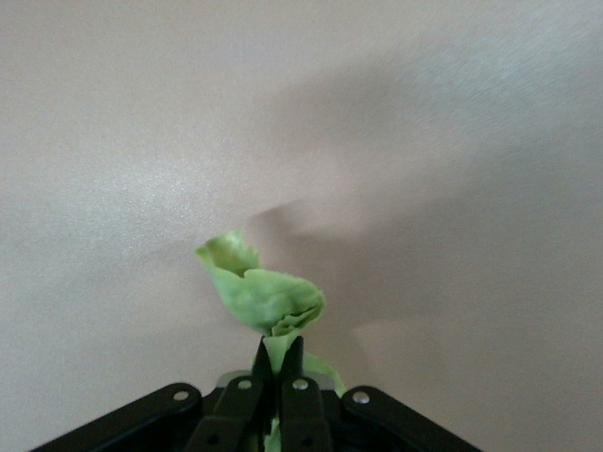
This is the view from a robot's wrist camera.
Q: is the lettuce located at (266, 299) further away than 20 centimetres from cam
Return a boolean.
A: False
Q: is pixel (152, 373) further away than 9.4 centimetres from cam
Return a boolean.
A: True
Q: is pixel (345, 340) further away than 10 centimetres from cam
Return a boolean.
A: True
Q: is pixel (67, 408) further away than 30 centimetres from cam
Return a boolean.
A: False
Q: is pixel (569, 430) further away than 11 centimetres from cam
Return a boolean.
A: True
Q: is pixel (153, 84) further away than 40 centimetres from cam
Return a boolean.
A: False
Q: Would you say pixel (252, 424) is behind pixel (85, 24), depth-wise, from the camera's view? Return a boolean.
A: False
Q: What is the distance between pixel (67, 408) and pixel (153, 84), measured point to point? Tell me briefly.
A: Best guess: 18.1 centimetres.
